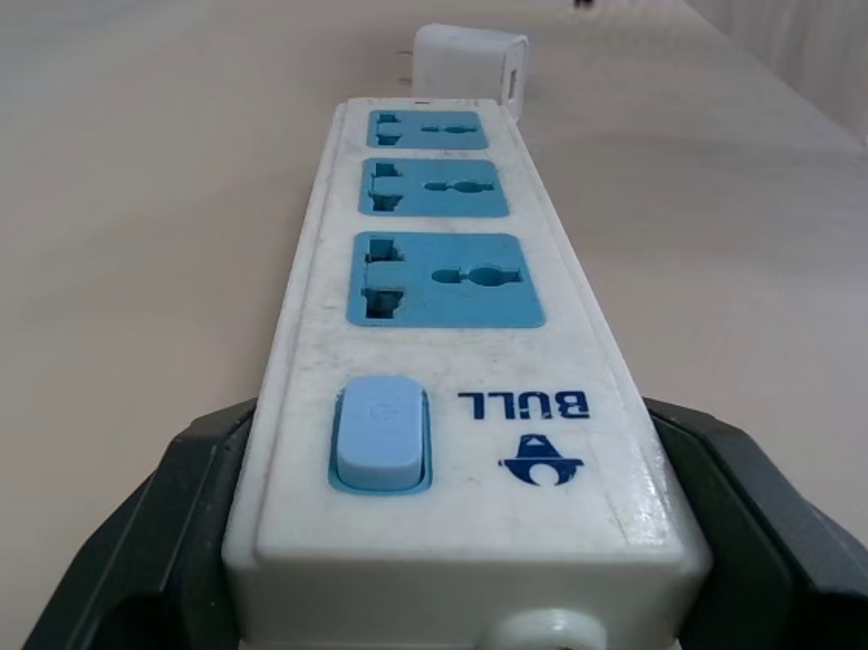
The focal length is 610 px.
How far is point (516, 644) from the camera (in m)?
0.07
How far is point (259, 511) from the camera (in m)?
0.07
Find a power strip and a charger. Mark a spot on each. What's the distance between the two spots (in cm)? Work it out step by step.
Power strip: pixel (451, 355), depth: about 9.3 cm
Charger: pixel (471, 64), depth: about 25.0 cm
Offset in the image plane: about 12.8 cm
Depth offset = 25.0 - 9.3 = 15.7 cm
Straight-line distance = sqrt(offset in the image plane^2 + depth offset^2) = sqrt(12.8^2 + 15.7^2) = 20.3 cm
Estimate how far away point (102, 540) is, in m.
0.06
